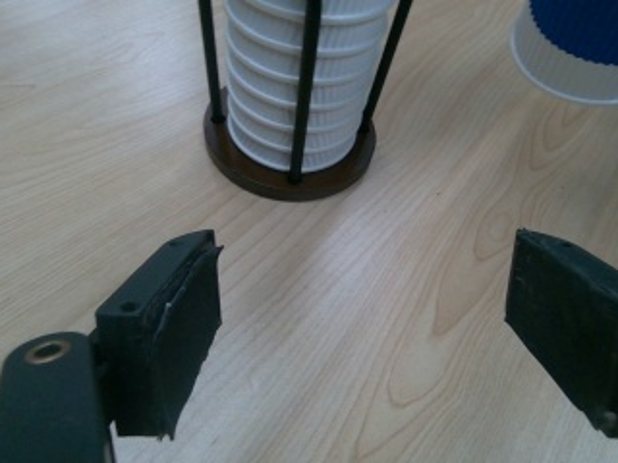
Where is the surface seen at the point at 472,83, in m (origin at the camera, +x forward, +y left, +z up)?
(0.336, -0.132, 0.120)

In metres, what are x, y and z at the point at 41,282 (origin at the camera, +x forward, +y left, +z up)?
(0.197, 0.125, -0.024)

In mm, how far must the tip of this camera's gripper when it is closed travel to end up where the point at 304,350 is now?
95

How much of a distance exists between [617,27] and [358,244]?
0.536ft

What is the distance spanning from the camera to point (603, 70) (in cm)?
21.1

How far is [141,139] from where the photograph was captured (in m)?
0.25

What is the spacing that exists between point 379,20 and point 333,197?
0.10m

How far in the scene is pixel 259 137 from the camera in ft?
0.74

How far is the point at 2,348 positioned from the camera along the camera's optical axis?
179 mm

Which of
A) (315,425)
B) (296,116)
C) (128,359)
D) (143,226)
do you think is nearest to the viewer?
(128,359)

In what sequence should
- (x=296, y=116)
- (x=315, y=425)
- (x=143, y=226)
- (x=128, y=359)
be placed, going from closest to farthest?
(x=128, y=359)
(x=315, y=425)
(x=296, y=116)
(x=143, y=226)

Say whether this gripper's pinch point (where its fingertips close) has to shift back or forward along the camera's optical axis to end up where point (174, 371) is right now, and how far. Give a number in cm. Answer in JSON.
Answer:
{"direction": "back", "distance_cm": 3.7}

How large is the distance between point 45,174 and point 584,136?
369 millimetres

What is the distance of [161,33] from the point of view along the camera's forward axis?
31.5 centimetres

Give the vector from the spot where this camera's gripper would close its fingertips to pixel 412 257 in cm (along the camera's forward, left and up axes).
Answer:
(11.8, -4.5, -0.7)

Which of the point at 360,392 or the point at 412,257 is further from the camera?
the point at 412,257

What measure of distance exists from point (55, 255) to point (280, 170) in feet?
0.40

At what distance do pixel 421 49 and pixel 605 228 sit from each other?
0.20m

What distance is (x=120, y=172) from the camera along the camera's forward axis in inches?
9.38

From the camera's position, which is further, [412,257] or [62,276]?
[412,257]

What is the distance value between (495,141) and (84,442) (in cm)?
31.0

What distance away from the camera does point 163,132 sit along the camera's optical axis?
0.26m

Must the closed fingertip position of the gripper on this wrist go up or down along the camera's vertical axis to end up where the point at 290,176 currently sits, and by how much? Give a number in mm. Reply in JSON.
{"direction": "up", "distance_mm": 38}

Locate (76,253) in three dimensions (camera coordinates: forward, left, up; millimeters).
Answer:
(207, 114, -11)

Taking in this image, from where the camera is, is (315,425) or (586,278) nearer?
(586,278)

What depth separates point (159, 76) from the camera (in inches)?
11.35

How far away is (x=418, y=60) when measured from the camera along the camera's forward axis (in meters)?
0.34
